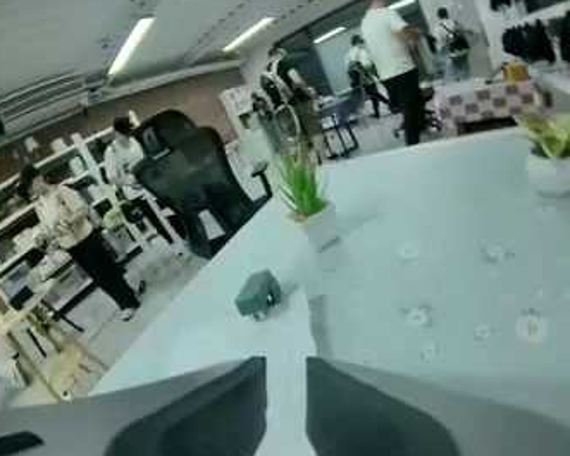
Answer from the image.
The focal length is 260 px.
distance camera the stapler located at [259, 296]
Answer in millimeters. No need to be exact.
221 mm
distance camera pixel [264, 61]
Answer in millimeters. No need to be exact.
5295 mm
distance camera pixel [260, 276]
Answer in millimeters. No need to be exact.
259 mm
